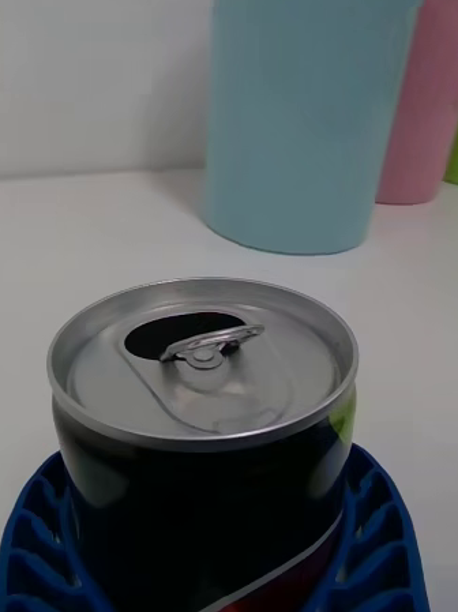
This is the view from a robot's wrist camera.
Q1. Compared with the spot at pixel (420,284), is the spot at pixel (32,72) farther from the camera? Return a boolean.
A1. true

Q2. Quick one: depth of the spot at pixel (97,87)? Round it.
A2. roughly 53cm

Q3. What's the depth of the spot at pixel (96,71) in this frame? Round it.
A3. roughly 52cm

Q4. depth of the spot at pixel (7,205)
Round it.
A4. roughly 48cm

